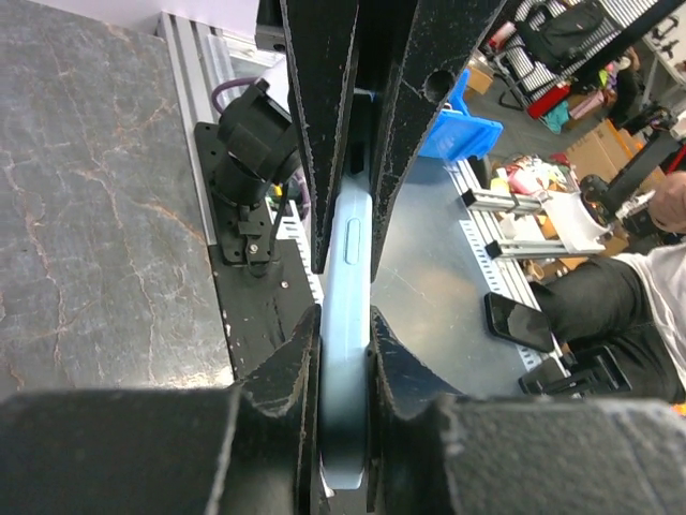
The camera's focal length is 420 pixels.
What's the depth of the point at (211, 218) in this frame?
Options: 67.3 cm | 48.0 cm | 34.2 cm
48.0 cm
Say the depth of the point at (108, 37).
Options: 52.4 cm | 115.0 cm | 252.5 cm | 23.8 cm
52.4 cm
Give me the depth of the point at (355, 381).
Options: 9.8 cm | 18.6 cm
9.8 cm
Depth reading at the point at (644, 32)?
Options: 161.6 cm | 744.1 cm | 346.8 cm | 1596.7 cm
346.8 cm
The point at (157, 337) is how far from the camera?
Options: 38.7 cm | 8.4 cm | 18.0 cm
38.7 cm
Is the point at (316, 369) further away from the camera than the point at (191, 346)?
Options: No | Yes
No
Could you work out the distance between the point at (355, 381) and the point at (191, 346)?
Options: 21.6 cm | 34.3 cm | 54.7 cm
34.3 cm
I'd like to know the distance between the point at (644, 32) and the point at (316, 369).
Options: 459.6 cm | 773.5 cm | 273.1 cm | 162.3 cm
459.6 cm
